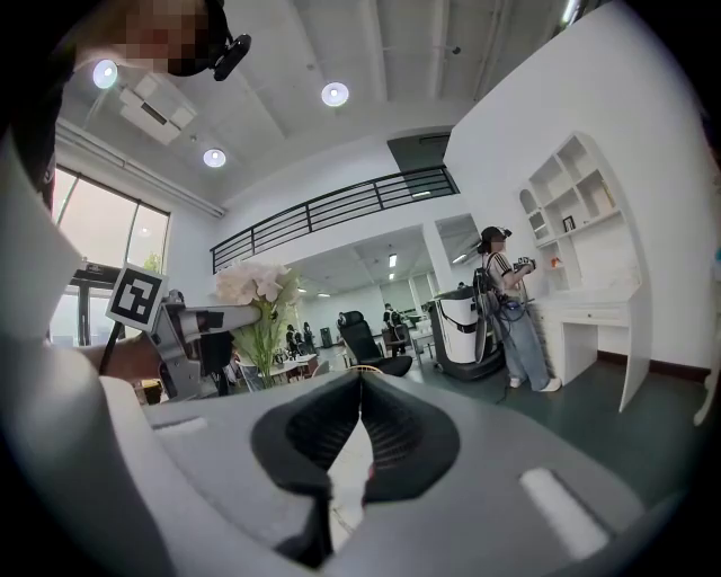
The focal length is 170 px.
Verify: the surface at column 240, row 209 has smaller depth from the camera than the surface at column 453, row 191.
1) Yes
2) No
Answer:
2)
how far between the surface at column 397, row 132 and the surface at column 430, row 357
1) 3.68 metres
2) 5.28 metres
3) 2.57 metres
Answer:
2)
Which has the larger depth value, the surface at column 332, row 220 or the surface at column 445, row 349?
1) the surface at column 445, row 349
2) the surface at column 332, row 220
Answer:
2)
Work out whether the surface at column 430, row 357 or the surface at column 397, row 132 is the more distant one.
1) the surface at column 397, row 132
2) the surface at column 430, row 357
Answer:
1)
